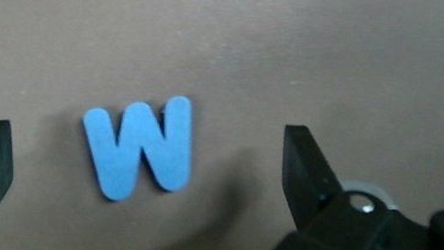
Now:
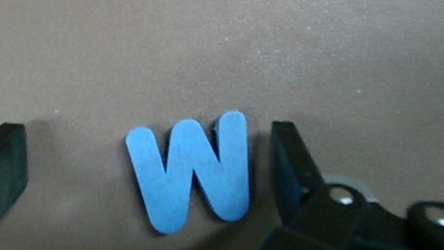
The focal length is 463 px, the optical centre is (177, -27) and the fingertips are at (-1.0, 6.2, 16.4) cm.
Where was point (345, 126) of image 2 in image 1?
[279, 113]
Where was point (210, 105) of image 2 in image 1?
[160, 90]
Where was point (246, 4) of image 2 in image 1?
[199, 1]
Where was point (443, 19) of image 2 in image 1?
[372, 21]
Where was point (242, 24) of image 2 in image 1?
[193, 19]
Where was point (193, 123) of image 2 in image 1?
[144, 105]
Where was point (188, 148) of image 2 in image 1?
[138, 128]
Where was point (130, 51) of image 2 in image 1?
[91, 41]
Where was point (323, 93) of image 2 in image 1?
[262, 83]
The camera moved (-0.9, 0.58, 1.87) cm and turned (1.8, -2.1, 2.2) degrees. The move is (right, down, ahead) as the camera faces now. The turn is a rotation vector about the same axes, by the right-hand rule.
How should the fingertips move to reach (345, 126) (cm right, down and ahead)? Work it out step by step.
Match in image 1: (279, 113)
Lens distortion: small
With the camera's turn undone = (279, 113) rotated by (-1.8, 2.1, -2.2) degrees = (304, 126)
Disparity in x = 304 - 345 = -41 px
Pixels from centre = 304 - 177 = 127 px
Depth = (focal length × move right - pixels from centre × move ahead) / disparity = (463 × (-0.9) - 127 × 1.87) / (-41) = (-416.7 - 237.49) / (-41) = -654.19 / (-41) = 16.0 cm
Right of the camera = (x - centre x) × depth / focal length = (345 - 177) × 16.0 / 463 = 5.8 cm
Down from the camera = (y - centre y) × depth / focal length = (126 - (-27)) × 16.0 / 463 = 5.3 cm
Offset = (right, down, depth) - fingertips = (5.8, 5.3, 16.0) - (-1.0, 6.2, 16.4) = (6.8, -0.9, -0.4) cm
Would closing now pinch that exact spot? no
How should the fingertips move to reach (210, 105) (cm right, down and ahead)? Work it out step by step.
Match in image 1: (160, 90)
Lens distortion: small
With the camera's turn undone = (160, 90) rotated by (-1.8, 2.1, -2.2) degrees = (182, 106)
Disparity in x = 182 - 210 = -28 px
Pixels from centre = 182 - 177 = 5 px
Depth = (focal length × move right - pixels from centre × move ahead) / disparity = (463 × (-0.9) - 5 × 1.87) / (-28) = (-416.7 - 9.35) / (-28) = -426.05 / (-28) = 15.2 cm
Right of the camera = (x - centre x) × depth / focal length = (210 - 177) × 15.2 / 463 = 1.1 cm
Down from the camera = (y - centre y) × depth / focal length = (105 - (-27)) × 15.2 / 463 = 4.3 cm
Offset = (right, down, depth) - fingertips = (1.1, 4.3, 15.2) - (-1.0, 6.2, 16.4) = (2.1, -1.9, -1.2) cm
Would closing now pinch that exact spot? no
